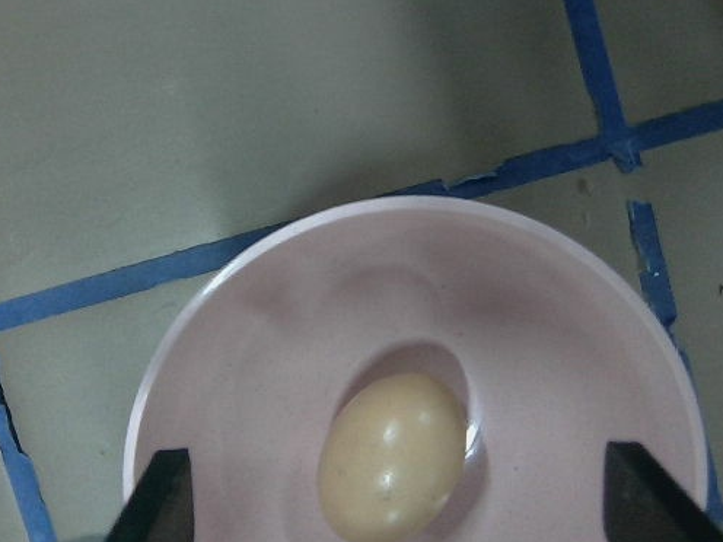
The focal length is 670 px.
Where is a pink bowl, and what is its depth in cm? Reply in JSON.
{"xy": [468, 293], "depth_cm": 22.0}
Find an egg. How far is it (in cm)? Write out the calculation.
Location: (389, 468)
Edges: (345, 540), (435, 380)
Size in the image = √((435 - 345)² + (540 - 380)²) = 184 px
Actual size ≈ 5.7 cm
Depth = focal length · actual size / size in the image = 670 · 5.7 / 184 = 20.8 cm
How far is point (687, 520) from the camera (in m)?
0.11
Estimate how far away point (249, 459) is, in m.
0.22
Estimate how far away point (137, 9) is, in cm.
23.0
